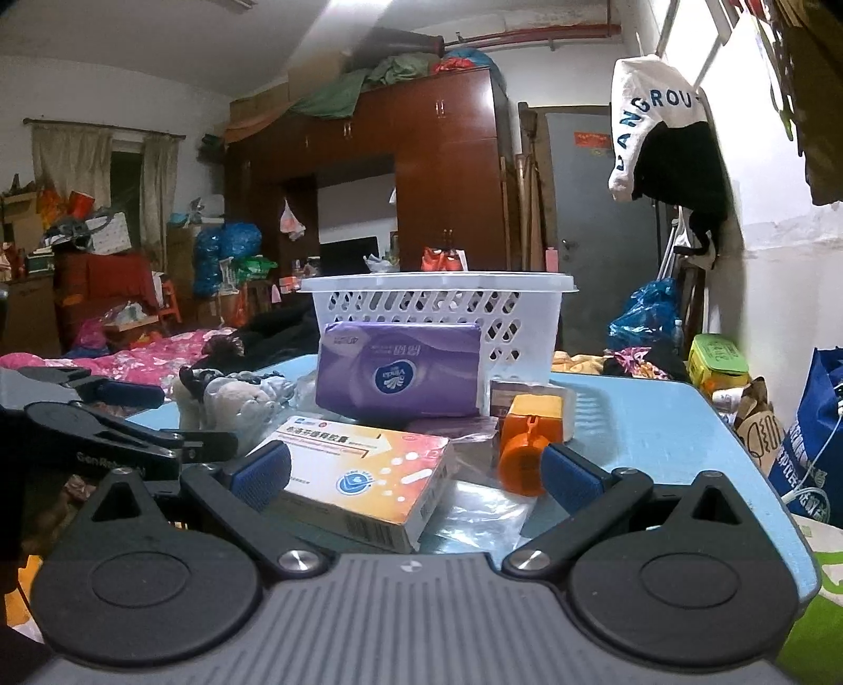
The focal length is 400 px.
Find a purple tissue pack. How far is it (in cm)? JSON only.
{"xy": [379, 372], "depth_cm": 27.6}
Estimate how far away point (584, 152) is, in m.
2.353
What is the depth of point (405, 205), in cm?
268.6
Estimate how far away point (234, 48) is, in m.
2.623
